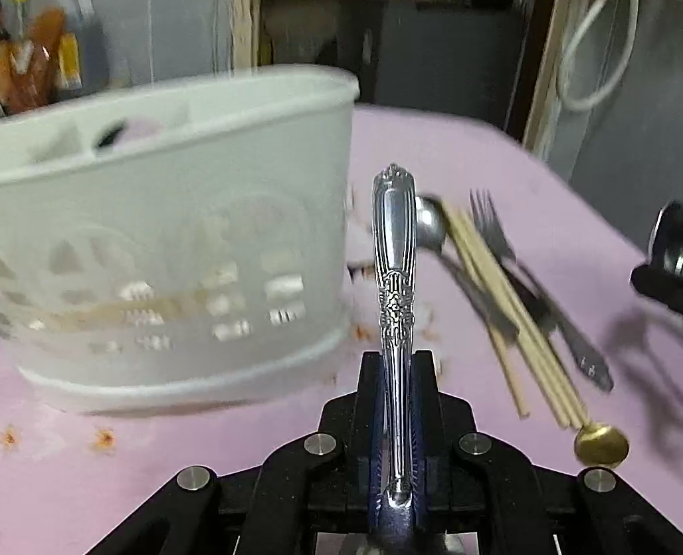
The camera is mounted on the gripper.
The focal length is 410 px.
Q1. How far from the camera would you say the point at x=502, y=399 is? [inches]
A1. 7.1 in

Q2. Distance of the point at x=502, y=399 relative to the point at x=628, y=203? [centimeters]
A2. 84.7 cm

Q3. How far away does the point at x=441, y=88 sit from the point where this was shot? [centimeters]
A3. 115.4 cm

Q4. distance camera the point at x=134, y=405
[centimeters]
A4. 16.8 cm

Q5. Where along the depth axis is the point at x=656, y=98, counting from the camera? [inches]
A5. 23.9 in

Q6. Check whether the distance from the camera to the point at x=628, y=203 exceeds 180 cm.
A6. no

